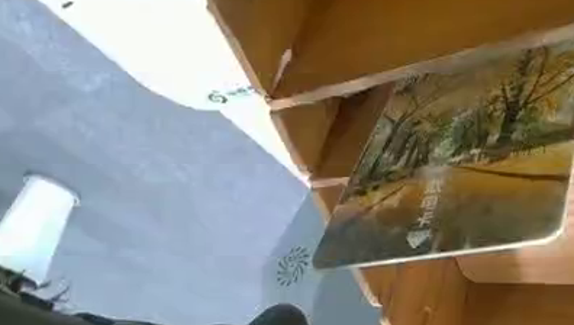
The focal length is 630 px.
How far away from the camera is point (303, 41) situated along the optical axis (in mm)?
178

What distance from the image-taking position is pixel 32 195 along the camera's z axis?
2914 mm

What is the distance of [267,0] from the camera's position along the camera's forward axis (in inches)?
6.89

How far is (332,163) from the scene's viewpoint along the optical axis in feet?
0.59

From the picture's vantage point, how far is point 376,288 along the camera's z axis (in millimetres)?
198

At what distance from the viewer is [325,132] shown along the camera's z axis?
18.7 centimetres

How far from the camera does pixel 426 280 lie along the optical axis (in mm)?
221

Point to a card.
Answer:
(467, 153)

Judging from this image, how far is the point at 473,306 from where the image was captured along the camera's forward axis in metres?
0.24
